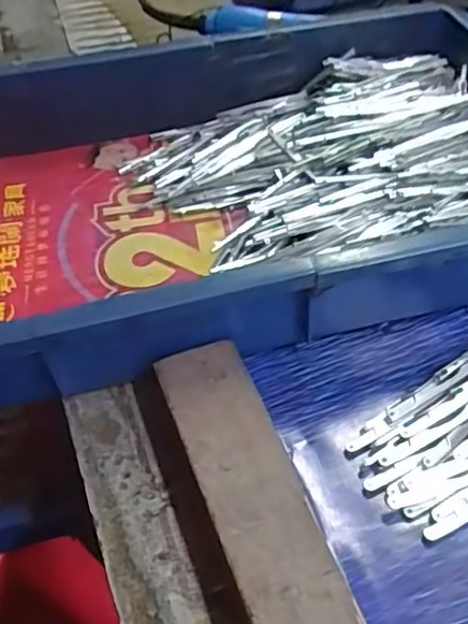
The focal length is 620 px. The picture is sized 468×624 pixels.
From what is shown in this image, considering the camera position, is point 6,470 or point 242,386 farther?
point 6,470

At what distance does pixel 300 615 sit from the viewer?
251 mm

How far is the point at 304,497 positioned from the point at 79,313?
14.2 cm

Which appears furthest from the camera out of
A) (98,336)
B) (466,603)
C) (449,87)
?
(449,87)

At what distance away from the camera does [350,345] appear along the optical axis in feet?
1.269

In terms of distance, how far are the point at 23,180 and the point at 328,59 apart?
27.1 centimetres

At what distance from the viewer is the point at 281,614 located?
251 millimetres

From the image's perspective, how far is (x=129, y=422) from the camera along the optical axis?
1.176ft

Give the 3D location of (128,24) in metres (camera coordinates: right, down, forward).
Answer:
(-0.121, -0.331, 0.749)

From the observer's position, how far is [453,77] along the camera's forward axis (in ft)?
1.668

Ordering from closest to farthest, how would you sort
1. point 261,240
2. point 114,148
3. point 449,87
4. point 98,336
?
point 98,336 → point 261,240 → point 449,87 → point 114,148

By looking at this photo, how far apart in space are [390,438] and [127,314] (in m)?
0.156

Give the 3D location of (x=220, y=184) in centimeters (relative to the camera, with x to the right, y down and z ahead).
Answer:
(-1.0, -9.7, 48.4)

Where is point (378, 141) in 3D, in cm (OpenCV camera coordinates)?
(10.6, -12.3, 45.5)

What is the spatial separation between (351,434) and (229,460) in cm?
7.8

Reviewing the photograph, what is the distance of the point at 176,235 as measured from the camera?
46.9 centimetres

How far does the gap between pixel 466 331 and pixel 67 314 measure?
245mm

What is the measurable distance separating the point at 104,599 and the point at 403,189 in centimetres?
51.8

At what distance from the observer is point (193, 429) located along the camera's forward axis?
31.7cm

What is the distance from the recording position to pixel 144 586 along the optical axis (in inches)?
11.56

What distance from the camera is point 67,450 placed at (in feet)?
1.719

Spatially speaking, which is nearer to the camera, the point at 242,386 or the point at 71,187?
the point at 242,386
